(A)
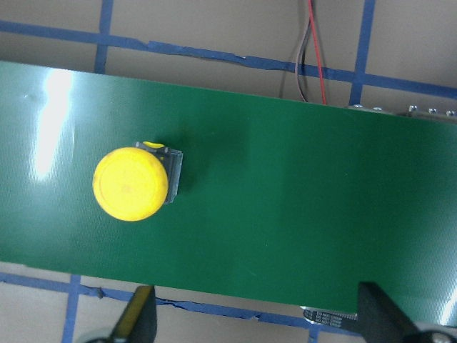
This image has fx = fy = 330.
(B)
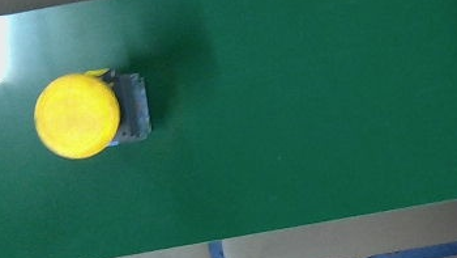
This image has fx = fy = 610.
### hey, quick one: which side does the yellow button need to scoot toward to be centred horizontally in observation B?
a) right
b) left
a

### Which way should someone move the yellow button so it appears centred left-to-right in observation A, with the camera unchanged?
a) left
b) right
b

